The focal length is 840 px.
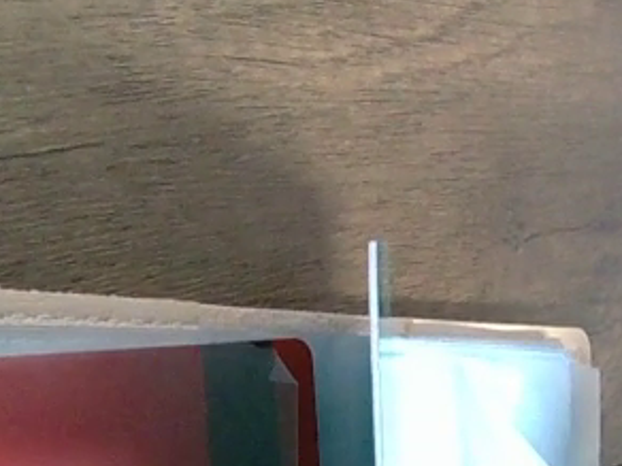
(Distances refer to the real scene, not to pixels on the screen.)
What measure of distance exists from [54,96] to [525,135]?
0.107 meters

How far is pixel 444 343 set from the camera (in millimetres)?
140

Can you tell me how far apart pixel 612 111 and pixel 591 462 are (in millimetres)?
92

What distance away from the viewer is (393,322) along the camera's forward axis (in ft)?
0.469

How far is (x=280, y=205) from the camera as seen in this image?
0.427 feet

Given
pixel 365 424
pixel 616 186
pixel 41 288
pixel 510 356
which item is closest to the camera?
pixel 41 288

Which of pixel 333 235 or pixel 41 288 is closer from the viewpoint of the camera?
pixel 41 288

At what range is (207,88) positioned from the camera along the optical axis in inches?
4.86

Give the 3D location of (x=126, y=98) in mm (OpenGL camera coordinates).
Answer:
(-24, 18, -114)

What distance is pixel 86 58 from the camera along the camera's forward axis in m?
0.111

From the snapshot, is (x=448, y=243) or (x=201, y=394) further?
(x=448, y=243)

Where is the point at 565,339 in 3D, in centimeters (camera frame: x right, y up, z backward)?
(5.6, -2.3, -18.0)

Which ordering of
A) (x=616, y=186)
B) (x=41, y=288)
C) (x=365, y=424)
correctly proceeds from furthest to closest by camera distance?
(x=616, y=186) → (x=365, y=424) → (x=41, y=288)

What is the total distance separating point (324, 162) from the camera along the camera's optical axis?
13.8 centimetres

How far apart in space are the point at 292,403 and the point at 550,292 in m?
0.086

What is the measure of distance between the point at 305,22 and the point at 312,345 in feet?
0.175

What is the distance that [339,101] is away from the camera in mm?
142

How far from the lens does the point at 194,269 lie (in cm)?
11.8

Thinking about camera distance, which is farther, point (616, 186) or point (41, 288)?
point (616, 186)

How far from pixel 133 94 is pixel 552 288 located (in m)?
0.106

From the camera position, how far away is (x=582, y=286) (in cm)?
19.0

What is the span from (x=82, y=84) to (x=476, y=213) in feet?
0.274

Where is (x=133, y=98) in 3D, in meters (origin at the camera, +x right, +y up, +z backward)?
(-0.023, 0.018, -0.115)
